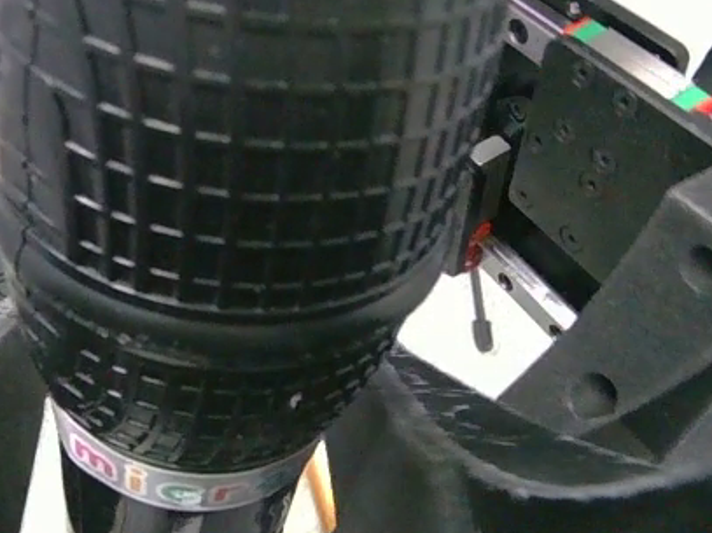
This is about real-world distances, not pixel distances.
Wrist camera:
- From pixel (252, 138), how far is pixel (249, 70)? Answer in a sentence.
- The estimated distance from pixel (249, 70) to pixel (252, 138) is 0.7 cm.
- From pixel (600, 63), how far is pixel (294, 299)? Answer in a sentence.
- The estimated distance from pixel (294, 299) to pixel (600, 63) is 9.3 cm.
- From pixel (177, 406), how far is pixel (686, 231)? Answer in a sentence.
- The estimated distance from pixel (686, 231) to pixel (177, 406) is 8.6 cm.
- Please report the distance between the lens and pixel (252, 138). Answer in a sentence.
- The depth at pixel (252, 138) is 6.5 cm.
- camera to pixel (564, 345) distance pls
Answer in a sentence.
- As far as I can tell, pixel (564, 345) is 15.3 cm from the camera.
